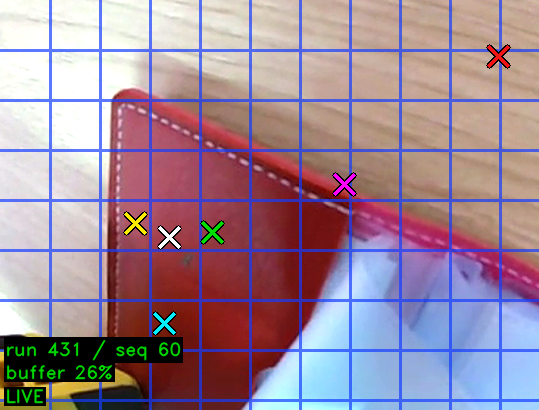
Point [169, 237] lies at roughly 123 mm from the camera.
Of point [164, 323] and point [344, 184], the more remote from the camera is point [164, 323].
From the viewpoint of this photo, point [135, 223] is 128 mm away.
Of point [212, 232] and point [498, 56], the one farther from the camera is point [212, 232].
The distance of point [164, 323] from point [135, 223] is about 28 mm.
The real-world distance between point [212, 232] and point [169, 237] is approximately 14 mm.
